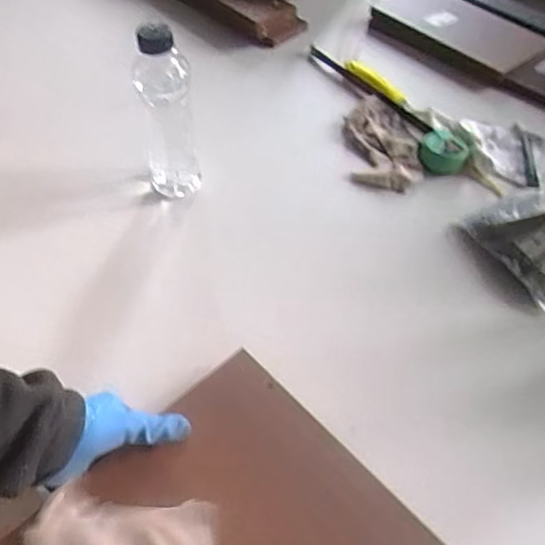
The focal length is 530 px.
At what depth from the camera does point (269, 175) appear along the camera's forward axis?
805 mm

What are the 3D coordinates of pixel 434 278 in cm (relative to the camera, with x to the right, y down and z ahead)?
(20.9, 0.7, 68.3)

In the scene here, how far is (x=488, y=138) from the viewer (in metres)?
0.857

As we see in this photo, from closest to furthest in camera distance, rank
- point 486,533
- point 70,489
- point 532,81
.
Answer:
point 70,489
point 486,533
point 532,81

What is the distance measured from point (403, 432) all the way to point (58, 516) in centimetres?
33.4

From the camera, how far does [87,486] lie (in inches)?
17.86

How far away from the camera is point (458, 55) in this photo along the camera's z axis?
108.8cm

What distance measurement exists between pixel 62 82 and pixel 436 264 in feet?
2.589

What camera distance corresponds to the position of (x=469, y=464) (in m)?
0.534

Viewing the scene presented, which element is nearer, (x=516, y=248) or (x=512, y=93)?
(x=516, y=248)

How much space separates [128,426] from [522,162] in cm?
71.0

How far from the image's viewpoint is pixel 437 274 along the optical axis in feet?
2.249

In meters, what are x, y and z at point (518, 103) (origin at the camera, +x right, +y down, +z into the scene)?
(0.479, -0.329, 1.034)

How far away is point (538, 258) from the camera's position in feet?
2.149

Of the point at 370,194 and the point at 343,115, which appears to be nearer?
the point at 370,194

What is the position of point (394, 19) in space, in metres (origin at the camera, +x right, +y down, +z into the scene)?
(0.260, -0.540, 1.131)

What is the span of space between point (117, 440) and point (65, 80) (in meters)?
0.828

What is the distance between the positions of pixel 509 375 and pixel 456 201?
0.273m

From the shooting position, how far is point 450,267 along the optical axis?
690mm

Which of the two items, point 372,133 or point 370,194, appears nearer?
point 370,194

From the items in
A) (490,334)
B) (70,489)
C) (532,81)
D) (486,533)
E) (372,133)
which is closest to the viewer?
(70,489)

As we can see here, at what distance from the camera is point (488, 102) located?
3.386ft

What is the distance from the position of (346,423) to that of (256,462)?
0.365 feet
